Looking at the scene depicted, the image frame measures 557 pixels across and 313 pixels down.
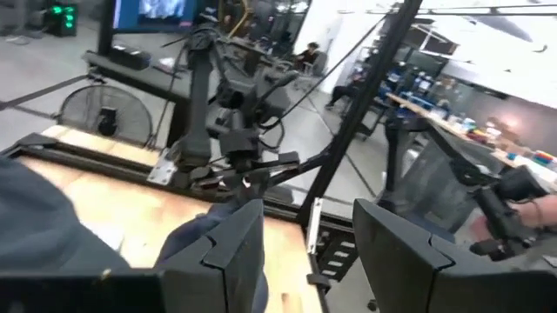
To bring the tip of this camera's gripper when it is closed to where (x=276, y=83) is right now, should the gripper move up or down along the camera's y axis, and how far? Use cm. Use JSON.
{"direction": "up", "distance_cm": 15.0}

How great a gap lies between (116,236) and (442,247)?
1.445 ft

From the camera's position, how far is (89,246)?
320 mm

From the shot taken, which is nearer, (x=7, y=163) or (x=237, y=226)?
(x=237, y=226)

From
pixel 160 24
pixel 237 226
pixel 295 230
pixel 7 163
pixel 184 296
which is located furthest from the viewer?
pixel 160 24

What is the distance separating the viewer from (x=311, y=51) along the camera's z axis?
5.280 metres

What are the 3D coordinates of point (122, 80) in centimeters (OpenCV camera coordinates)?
(-61.9, -30.9, 109.3)

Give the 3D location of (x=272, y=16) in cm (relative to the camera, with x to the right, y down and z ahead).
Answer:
(-13.6, -247.2, 486.1)

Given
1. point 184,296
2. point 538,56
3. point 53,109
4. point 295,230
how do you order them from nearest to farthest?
point 184,296 → point 295,230 → point 53,109 → point 538,56

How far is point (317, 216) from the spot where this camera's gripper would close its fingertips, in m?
0.695

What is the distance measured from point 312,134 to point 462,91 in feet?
9.317

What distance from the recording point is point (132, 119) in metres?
1.989

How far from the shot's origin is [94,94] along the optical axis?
186.3 centimetres

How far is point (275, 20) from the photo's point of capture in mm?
4893

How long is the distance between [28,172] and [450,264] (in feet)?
1.229

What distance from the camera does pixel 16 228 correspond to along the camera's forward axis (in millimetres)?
253

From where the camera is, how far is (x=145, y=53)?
1175mm

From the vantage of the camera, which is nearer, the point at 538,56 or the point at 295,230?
the point at 295,230

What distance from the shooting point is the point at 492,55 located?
181.47 inches

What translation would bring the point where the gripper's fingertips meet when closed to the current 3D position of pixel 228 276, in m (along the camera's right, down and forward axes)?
(-0.022, 0.007, -0.047)

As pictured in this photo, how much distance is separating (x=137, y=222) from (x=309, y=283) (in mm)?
413

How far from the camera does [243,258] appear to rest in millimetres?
74

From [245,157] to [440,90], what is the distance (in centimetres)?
554.3

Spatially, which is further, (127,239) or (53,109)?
(53,109)

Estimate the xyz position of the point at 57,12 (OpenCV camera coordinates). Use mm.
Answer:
(-3180, -2090, 3965)

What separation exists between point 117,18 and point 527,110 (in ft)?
17.296

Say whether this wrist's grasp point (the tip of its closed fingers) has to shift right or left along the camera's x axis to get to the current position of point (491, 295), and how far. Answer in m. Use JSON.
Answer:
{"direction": "right", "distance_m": 0.024}
